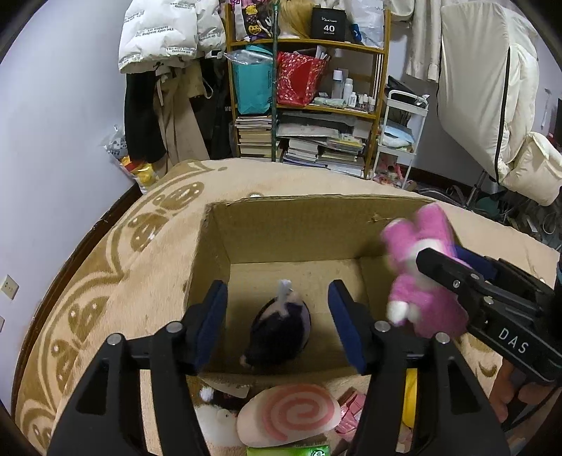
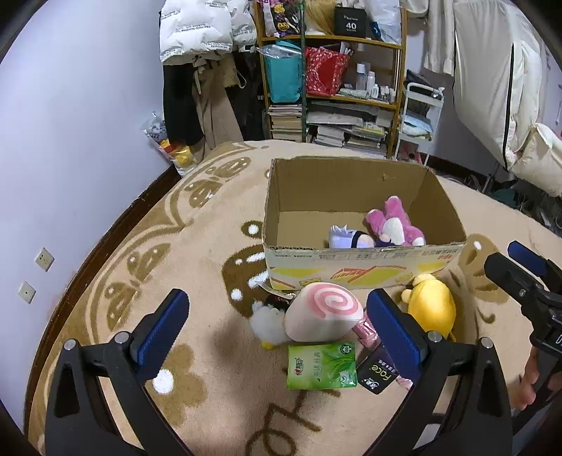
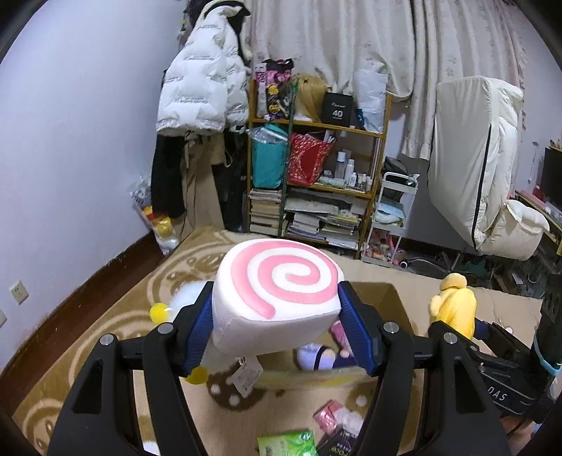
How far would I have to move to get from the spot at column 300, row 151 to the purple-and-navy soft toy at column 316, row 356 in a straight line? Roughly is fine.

The distance separating the spot at column 300, row 151 and the purple-and-navy soft toy at column 316, row 356 is roughly 950 mm.

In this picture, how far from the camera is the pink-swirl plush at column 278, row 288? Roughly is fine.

The camera is separated from the pink-swirl plush at column 278, row 288 by 93 mm.

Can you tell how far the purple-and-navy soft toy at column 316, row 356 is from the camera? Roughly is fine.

The estimated depth of the purple-and-navy soft toy at column 316, row 356 from the camera is 265 mm.

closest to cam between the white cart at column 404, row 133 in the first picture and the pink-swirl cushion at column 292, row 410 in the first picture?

From the camera's viewpoint, the closer of the white cart at column 404, row 133 in the first picture and the pink-swirl cushion at column 292, row 410 in the first picture is the pink-swirl cushion.

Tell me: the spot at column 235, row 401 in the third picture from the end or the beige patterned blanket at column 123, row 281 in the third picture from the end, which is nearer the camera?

Looking at the spot at column 235, row 401 in the third picture from the end and the beige patterned blanket at column 123, row 281 in the third picture from the end, the camera sits closer to the spot at column 235, row 401 in the third picture from the end.

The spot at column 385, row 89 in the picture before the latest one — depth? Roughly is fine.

The distance from the camera to the spot at column 385, row 89 in the picture before the latest one is 836 mm.

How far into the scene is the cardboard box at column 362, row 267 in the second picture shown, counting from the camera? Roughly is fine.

Measured from the camera, the cardboard box at column 362, row 267 in the second picture shown is 220 mm away.

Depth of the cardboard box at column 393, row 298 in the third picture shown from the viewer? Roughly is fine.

As far as I can tell, the cardboard box at column 393, row 298 in the third picture shown is 319 mm from the camera.

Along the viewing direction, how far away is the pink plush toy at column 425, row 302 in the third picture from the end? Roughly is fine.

The pink plush toy at column 425, row 302 in the third picture from the end lies at roughly 127 mm from the camera.

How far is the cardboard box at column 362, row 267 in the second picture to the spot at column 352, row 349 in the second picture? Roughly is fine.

Going straight from the cardboard box at column 362, row 267 in the second picture to the spot at column 352, row 349 in the second picture covers 92 mm.

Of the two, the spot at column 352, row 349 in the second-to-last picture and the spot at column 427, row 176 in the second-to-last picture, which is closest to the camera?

In the depth comparison of the spot at column 352, row 349 in the second-to-last picture and the spot at column 427, row 176 in the second-to-last picture, the closer one is the spot at column 352, row 349 in the second-to-last picture.

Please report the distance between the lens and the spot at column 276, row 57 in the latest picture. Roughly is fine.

The spot at column 276, row 57 in the latest picture sits 961 mm from the camera.

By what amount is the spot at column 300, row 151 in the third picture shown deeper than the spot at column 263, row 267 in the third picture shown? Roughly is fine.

The depth gap between the spot at column 263, row 267 in the third picture shown and the farther spot at column 300, row 151 in the third picture shown is 927 mm.

